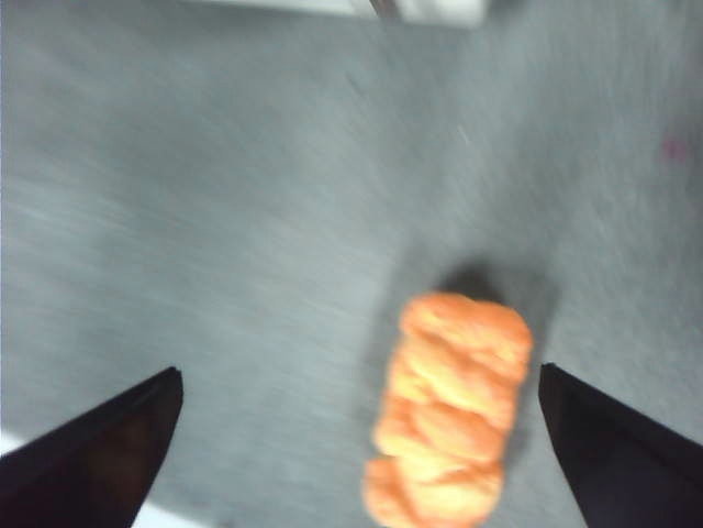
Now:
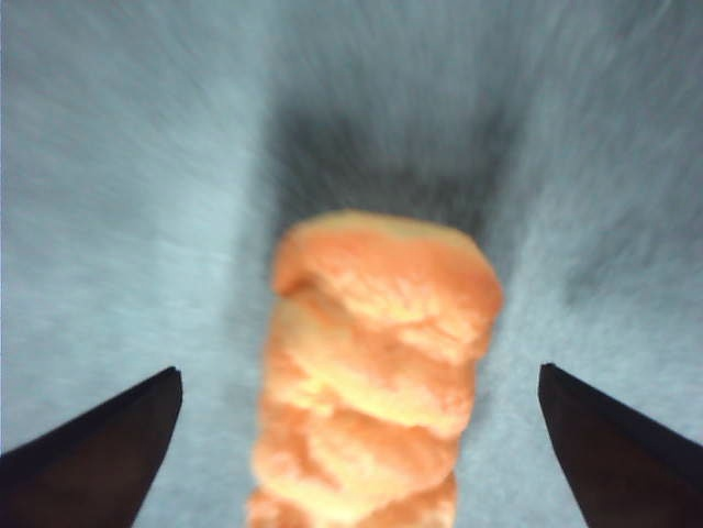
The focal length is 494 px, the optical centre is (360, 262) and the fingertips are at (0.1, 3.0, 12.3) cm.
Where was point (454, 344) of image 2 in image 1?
[502, 364]
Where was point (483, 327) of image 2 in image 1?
[519, 353]
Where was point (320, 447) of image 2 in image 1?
[419, 419]
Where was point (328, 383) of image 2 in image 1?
[429, 381]
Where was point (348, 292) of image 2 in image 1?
[444, 327]
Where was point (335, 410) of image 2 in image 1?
[431, 398]
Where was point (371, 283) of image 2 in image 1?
[458, 323]
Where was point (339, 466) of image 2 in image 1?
[430, 431]
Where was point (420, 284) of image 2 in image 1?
[484, 326]
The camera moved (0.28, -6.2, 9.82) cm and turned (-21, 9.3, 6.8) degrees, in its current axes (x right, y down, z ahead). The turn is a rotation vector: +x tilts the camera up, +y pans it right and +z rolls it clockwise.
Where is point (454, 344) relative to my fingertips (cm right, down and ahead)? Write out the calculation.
In image 1: (502, 364)
Lens distortion: small
Without the rotation = (502, 364) rotated by (21, -9.3, -6.8) degrees = (417, 168)
Parallax in y = 168 − 344 = -176 px
Pixels from centre = 168 − 262 = -94 px
Depth = (focal length × move down − pixels from centre × move ahead) / parallax = (494 × (-6.2) − (-94) × 9.82) / (-176) = (-3062.8 − (-923.08)) / (-176) = -2139.72 / (-176) = 12.2 cm
Right of the camera = (x − centre x) × depth / focal length = (454 − 360) × 12.2 / 494 = 2.3 cm
Down from the camera = (y − centre y) × depth / focal length = (344 − 262) × 12.2 / 494 = 2.0 cm
Offset = (right, down, depth) − fingertips = (2.3, 2.0, 12.2) − (0.1, 3.0, 12.3) = (2.2, -1.0, -0.1) cm
If I closed now, would that point be between the fingertips? maybe
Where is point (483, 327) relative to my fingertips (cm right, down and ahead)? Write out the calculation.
In image 1: (519, 353)
Lens distortion: small
Without the rotation = (519, 353) rotated by (21, -9.3, -6.8) degrees = (433, 156)
Parallax in y = 156 − 327 = -171 px
Pixels from centre = 156 − 262 = -106 px
Depth = (focal length × move down − pixels from centre × move ahead) / parallax = (494 × (-6.2) − (-106) × 9.82) / (-171) = (-3062.8 − (-1040.92)) / (-171) = -2021.88 / (-171) = 11.8 cm
Right of the camera = (x − centre x) × depth / focal length = (483 − 360) × 11.8 / 494 = 2.9 cm
Down from the camera = (y − centre y) × depth / focal length = (327 − 262) × 11.8 / 494 = 1.6 cm
Offset = (right, down, depth) − fingertips = (2.9, 1.6, 11.8) − (0.1, 3.0, 12.3) = (2.8, -1.4, -0.5) cm
If I closed now, would that point be between the fingertips? maybe
